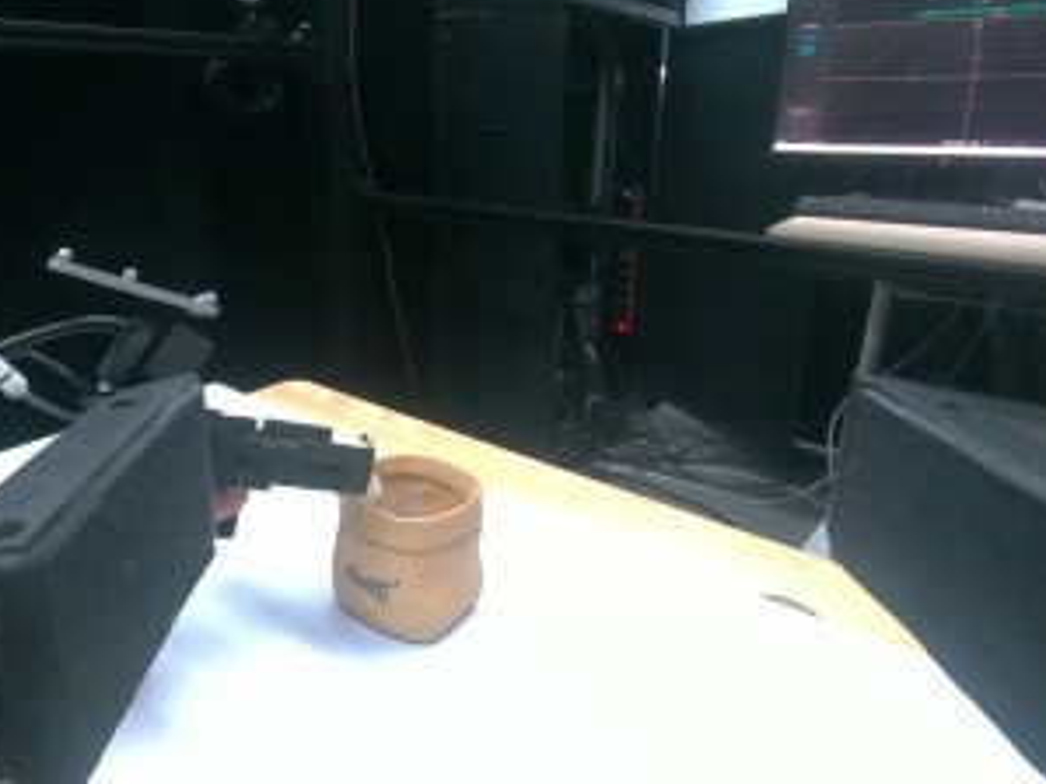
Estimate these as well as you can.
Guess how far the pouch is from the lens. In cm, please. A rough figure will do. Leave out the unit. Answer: 38
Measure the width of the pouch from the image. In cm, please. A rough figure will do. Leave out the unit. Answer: 7
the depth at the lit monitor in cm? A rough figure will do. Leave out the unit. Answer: 130
